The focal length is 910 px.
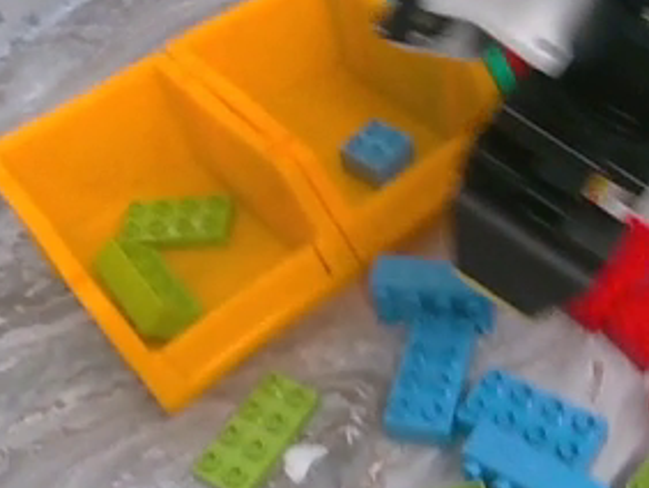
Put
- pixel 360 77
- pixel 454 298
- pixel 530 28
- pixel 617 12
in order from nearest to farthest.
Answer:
pixel 617 12 < pixel 530 28 < pixel 454 298 < pixel 360 77

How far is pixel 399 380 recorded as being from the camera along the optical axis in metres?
0.431

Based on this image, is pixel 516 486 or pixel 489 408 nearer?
pixel 516 486

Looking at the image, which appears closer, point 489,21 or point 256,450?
point 489,21

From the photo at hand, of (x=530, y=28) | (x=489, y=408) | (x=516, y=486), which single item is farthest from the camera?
(x=489, y=408)

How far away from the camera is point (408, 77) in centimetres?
55.0

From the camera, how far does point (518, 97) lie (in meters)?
0.291

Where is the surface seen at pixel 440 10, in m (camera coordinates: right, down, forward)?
(0.041, -0.081, 0.314)

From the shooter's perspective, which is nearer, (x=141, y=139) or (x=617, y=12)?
(x=617, y=12)

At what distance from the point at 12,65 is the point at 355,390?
402 millimetres

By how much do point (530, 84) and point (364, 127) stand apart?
0.839ft

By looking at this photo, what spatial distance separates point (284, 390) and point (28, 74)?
361 millimetres

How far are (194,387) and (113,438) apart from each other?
0.193 ft

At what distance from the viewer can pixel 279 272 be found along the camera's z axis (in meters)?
0.456

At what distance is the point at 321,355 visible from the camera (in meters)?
0.474

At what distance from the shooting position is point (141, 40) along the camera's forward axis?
27.20 inches

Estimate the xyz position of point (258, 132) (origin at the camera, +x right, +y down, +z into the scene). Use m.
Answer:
(-0.033, -0.058, 0.476)

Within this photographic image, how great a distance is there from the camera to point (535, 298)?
31.7 cm

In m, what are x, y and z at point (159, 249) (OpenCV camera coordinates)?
(-0.094, 0.004, 0.541)

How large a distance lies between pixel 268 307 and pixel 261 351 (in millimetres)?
39

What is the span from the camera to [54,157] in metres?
0.526

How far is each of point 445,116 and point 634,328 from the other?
183 millimetres

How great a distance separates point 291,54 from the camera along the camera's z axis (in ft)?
1.931
